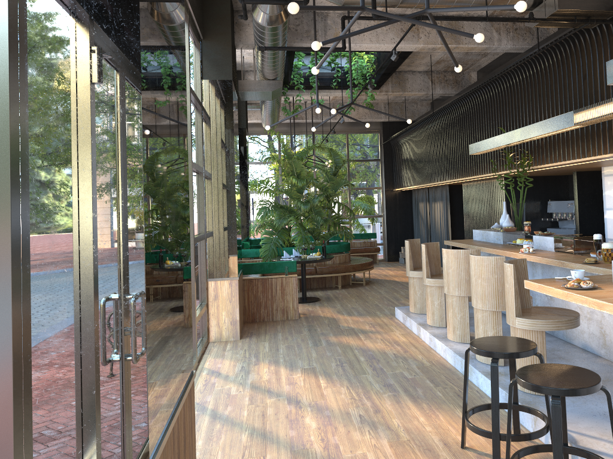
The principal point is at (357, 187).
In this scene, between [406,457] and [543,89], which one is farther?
[543,89]

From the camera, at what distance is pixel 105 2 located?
1794 mm

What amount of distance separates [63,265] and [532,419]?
317 centimetres

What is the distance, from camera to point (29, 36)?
175 centimetres

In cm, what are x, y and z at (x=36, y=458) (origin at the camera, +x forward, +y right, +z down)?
(170, -102, 87)

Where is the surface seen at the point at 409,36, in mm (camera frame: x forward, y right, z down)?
(7901, 769, -2247)

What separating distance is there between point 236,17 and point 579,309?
5.78 m

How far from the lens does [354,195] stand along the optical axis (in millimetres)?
15287

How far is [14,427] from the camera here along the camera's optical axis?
5.37ft

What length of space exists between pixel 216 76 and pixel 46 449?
218 inches

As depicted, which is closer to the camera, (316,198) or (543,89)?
(543,89)

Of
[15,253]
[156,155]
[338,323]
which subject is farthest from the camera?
[338,323]

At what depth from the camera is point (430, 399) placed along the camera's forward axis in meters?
4.35

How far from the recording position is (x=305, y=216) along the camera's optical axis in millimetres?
11389

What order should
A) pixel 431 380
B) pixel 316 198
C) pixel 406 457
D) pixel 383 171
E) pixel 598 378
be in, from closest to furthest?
pixel 598 378
pixel 406 457
pixel 431 380
pixel 316 198
pixel 383 171

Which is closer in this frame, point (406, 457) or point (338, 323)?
point (406, 457)

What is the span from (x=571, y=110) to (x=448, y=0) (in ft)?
7.38

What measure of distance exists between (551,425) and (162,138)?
9.06ft

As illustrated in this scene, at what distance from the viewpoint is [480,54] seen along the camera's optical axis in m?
10.2

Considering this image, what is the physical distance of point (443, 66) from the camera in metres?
11.0

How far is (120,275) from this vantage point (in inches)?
69.5

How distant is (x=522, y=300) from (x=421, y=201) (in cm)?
984

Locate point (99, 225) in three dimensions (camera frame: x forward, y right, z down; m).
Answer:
(1.76, -0.85, 0.13)
